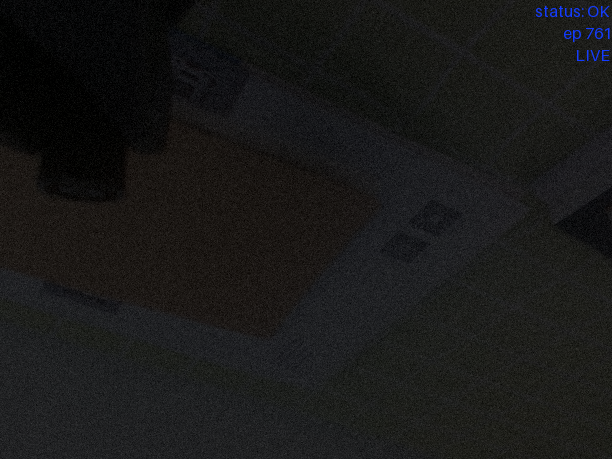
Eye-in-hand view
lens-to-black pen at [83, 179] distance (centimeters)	11
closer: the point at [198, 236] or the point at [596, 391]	point at [198, 236]
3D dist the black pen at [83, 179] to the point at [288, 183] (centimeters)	16
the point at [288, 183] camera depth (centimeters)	26
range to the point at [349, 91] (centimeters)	26
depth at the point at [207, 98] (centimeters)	24
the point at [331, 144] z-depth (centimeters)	26
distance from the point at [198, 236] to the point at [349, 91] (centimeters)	11
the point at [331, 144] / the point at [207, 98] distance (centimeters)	6
